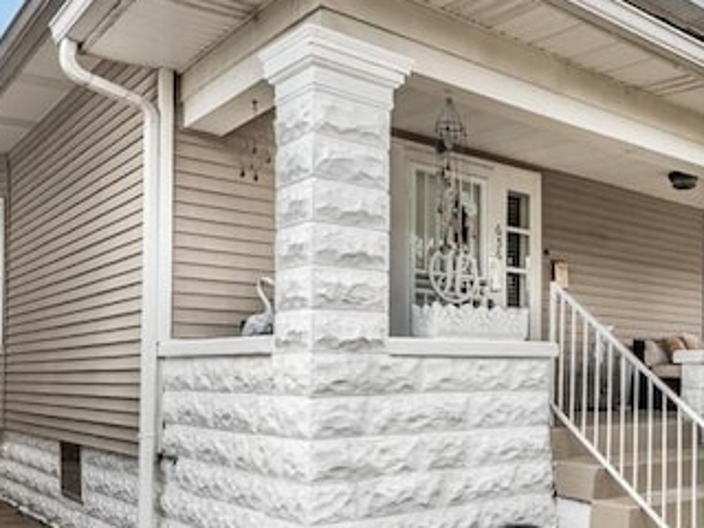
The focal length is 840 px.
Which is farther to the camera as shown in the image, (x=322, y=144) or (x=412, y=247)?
(x=412, y=247)

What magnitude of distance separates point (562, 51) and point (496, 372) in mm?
1839

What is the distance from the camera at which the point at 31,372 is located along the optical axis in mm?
7330

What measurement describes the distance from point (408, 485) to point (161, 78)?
2799 millimetres

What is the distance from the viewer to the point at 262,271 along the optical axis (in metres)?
5.30

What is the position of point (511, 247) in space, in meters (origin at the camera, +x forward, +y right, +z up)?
(6.66, 1.29, 0.13)

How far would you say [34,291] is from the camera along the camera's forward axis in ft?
24.4

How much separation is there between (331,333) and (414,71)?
1.38 m

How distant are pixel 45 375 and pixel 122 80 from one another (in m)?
2.69

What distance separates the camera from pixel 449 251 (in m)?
5.62

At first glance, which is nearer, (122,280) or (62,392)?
(122,280)

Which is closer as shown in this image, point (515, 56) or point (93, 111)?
point (515, 56)

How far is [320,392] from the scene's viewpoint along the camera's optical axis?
3731 mm

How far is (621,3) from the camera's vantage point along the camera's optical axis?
4.23 meters

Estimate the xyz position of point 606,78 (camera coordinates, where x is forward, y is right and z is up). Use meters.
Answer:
(4.94, 1.53, 1.13)

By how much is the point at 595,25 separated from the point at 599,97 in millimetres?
730

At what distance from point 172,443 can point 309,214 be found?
5.96ft

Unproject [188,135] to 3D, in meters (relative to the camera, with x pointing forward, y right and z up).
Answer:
(5.14, -0.95, 0.76)

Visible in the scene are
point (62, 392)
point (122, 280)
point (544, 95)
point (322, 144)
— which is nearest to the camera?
point (322, 144)

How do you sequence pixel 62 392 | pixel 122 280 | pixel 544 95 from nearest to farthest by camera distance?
pixel 544 95
pixel 122 280
pixel 62 392

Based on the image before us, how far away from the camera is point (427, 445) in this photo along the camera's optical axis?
4059mm

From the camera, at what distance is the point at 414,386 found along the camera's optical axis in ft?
13.3

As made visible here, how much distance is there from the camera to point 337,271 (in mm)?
3873
